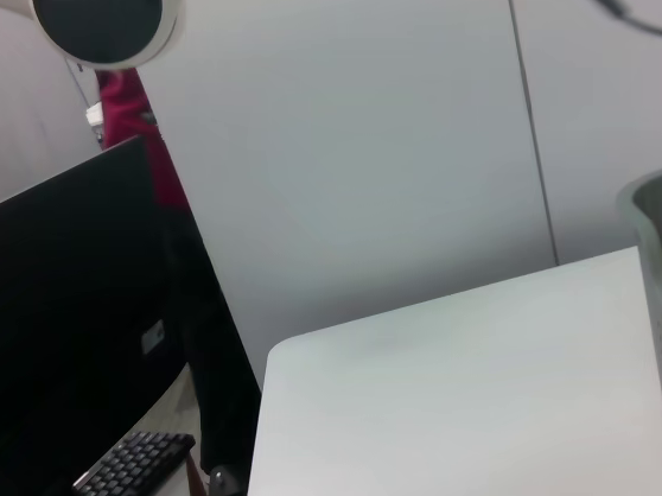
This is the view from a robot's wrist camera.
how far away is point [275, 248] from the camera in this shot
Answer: ~83.9 centimetres
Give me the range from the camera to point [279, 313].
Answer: ~87.4 centimetres
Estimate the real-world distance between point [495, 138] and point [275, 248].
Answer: ~27.7 centimetres
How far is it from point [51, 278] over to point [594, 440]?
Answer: ~58.7 centimetres
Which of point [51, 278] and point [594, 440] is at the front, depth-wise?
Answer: Point [594, 440]
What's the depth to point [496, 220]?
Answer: ~81.0 centimetres
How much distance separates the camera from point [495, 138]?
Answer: ~77.0 centimetres
